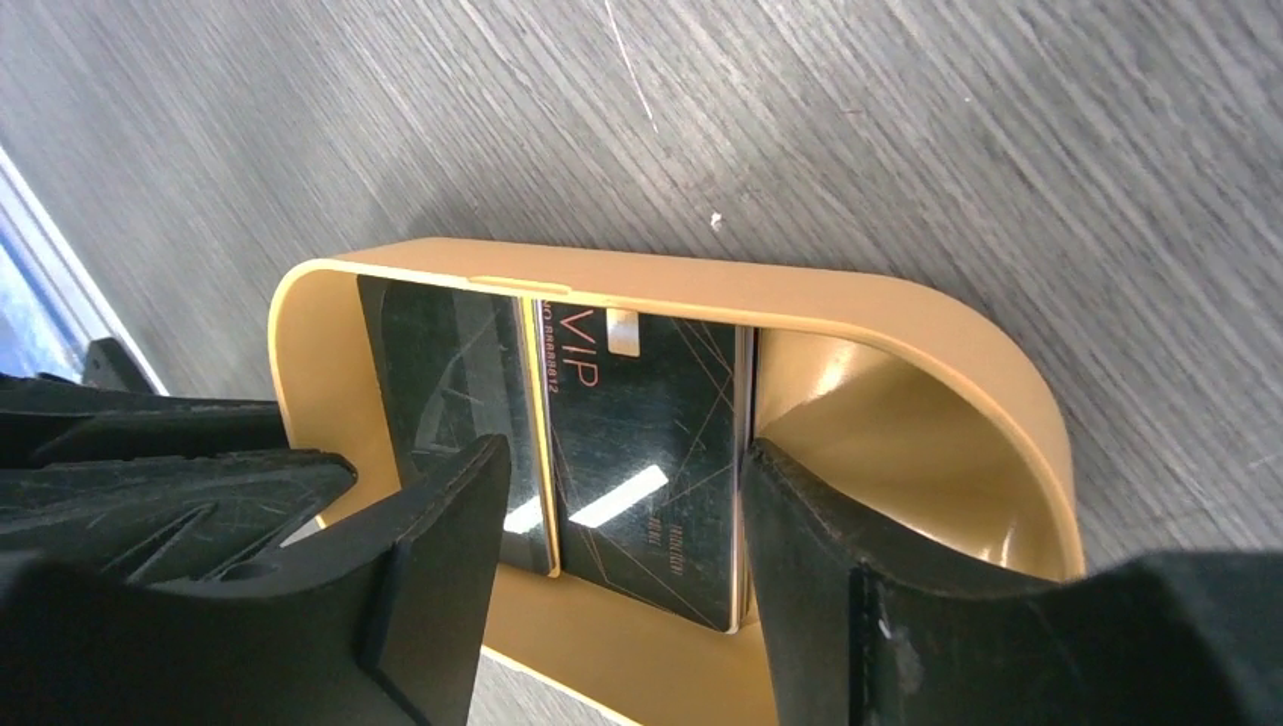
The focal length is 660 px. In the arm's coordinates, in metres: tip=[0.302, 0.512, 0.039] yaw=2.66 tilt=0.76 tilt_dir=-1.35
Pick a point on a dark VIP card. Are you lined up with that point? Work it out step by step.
Dark VIP card: pixel (648, 377)
Where the gripper would land if lowered vertically: (636, 439)
Error right in the image ≈ 0.004 m
Error up in the image ≈ 0.017 m
Image right, in the arm's axes = (cos(yaw), sin(yaw)) = (cos(2.66), sin(2.66)) = (-0.886, 0.463)
Image up, in the arm's axes = (-sin(yaw), cos(yaw)) = (-0.463, -0.886)
Move = error right * image right + error up * image up = 0.004 * (-0.886, 0.463) + 0.017 * (-0.463, -0.886) = (-0.011, -0.013) m
Target = tip + move = (0.302, 0.512) + (-0.011, -0.013) = (0.291, 0.499) m
Distance to move = sqrt((-0.011)^2 + (-0.013)^2) = 0.017 m
Lined up (within 0.02 m)? 0.017 < 0.02, so yes
